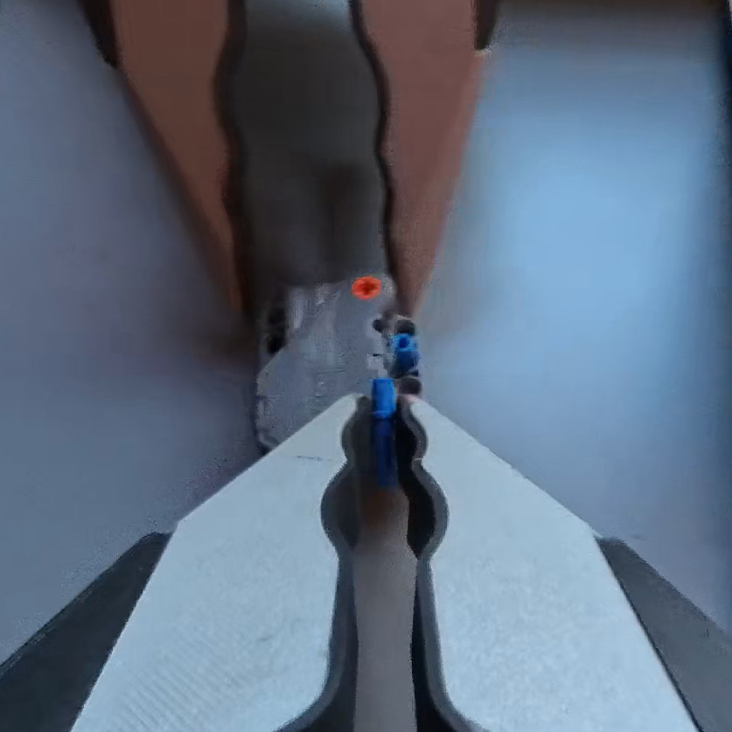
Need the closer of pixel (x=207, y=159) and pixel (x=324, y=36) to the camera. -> pixel (x=207, y=159)
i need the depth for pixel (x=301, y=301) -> approx. 17.5 centimeters
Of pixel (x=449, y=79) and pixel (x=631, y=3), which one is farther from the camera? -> pixel (x=631, y=3)
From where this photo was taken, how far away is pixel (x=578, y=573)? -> approx. 8.6 centimeters
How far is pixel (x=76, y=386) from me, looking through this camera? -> approx. 19.9 centimeters
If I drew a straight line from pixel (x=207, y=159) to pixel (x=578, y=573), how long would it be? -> approx. 12.6 centimeters
